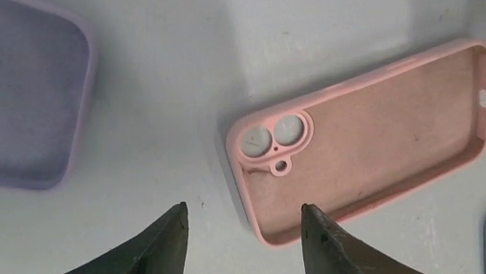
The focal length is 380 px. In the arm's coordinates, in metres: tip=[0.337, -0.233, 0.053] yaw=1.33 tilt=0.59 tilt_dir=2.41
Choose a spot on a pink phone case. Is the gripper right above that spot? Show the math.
Pink phone case: at (390, 129)
Spot straight below the gripper: (219, 171)
Offset right in the picture ≈ 0.096 m
Offset up in the picture ≈ 0.012 m
Picture right, in the arm's axes = (cos(yaw), sin(yaw)) = (cos(1.33), sin(1.33)) = (0.238, 0.971)
Picture up, in the arm's axes = (-sin(yaw), cos(yaw)) = (-0.971, 0.238)
Move = offset right × picture right + offset up × picture up = 0.096 × (0.238, 0.971) + 0.012 × (-0.971, 0.238) = (0.011, 0.096) m
Target = tip + move = (0.337, -0.233) + (0.011, 0.096) = (0.348, -0.137) m
Distance to move = √(0.011² + 0.096²) = 0.097 m
Lined up (within 0.02 m)? 0.097 ≥ 0.02, so no
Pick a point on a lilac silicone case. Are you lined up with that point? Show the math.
Lilac silicone case: at (18, 55)
Spot straight below the gripper: (219, 171)
Offset right in the picture ≈ -0.076 m
Offset up in the picture ≈ 0.059 m
Picture right, in the arm's axes = (cos(yaw), sin(yaw)) = (cos(1.33), sin(1.33)) = (0.238, 0.971)
Picture up, in the arm's axes = (-sin(yaw), cos(yaw)) = (-0.971, 0.238)
Move = offset right × picture right + offset up × picture up = -0.076 × (0.238, 0.971) + 0.059 × (-0.971, 0.238) = (-0.075, -0.060) m
Target = tip + move = (0.337, -0.233) + (-0.075, -0.060) = (0.262, -0.293) m
Distance to move = √((-0.075)² + (-0.060)²) = 0.096 m
Lined up (within 0.02 m)? 0.096 ≥ 0.02, so no
